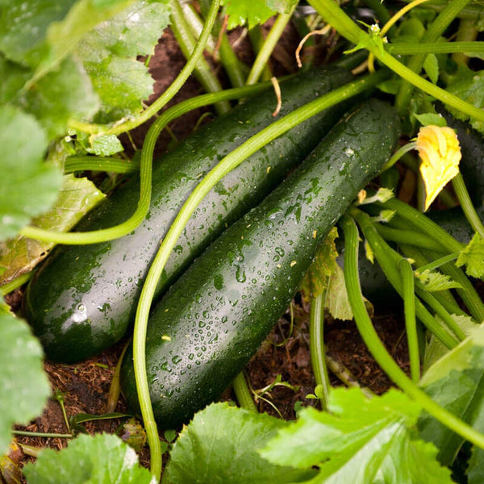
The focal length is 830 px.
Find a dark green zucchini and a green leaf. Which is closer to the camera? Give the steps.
Dark green zucchini: at (121, 266), depth ≈ 60.2 cm
Green leaf: at (88, 463), depth ≈ 50.2 cm
Compare the depths: 50.2 < 60.2
Answer: green leaf
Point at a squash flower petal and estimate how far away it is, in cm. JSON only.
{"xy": [437, 158], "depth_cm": 61.3}
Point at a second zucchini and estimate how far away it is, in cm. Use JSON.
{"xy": [254, 272], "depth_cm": 60.0}
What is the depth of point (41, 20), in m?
0.492
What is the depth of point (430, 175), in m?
0.615
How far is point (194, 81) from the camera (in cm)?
73.7
